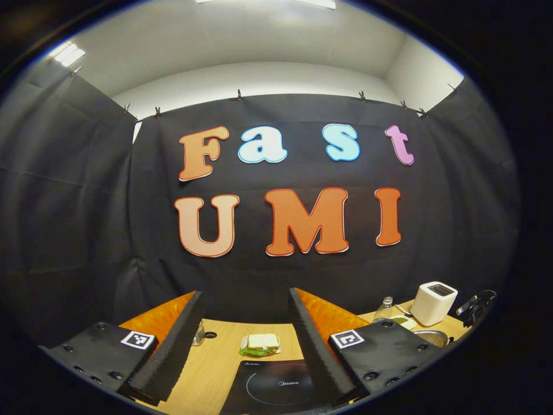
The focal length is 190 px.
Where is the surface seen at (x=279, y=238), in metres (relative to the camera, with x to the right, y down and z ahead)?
(0.014, 0.127, 0.656)

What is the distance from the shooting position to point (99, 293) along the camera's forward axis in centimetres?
33.5

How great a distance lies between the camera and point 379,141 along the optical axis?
0.735 meters

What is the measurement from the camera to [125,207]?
0.605m

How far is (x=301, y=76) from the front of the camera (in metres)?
1.372

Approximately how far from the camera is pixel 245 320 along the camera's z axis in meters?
0.639

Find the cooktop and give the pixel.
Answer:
(276, 392)

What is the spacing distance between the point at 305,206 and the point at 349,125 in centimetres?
51.8

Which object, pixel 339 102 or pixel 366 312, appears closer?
pixel 366 312

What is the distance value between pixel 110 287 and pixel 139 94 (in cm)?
241.1

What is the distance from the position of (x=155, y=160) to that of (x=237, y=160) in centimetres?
41.4

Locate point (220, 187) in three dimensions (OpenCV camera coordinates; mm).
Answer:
(-217, -93, 689)

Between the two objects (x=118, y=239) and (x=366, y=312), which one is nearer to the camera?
(x=118, y=239)

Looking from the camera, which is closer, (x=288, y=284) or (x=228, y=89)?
(x=288, y=284)

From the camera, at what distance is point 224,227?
66.6 cm

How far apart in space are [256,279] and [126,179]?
0.785m

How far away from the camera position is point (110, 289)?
0.396 m

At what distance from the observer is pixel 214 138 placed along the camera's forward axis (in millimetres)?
735
